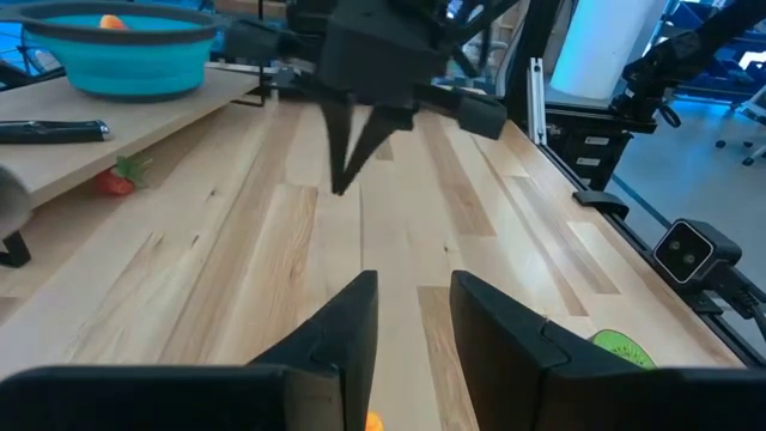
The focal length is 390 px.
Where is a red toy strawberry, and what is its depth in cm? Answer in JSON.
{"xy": [117, 181], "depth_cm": 35.3}
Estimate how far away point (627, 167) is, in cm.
273.5
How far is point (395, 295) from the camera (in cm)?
29.5
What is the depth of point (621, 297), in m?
0.32
